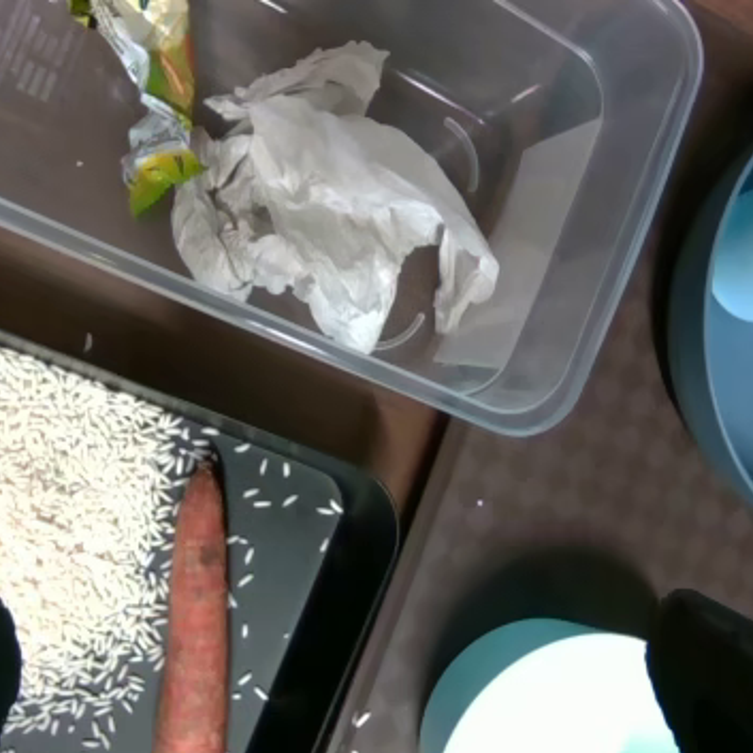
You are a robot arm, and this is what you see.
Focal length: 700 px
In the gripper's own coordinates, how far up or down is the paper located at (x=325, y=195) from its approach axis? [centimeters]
3.1 up
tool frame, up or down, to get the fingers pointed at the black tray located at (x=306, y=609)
down
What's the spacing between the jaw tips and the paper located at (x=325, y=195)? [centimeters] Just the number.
14.9
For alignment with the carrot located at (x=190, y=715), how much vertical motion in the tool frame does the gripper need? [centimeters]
14.0 down
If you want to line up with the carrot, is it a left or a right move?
left
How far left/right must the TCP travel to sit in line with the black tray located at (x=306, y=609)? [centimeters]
0.8 left
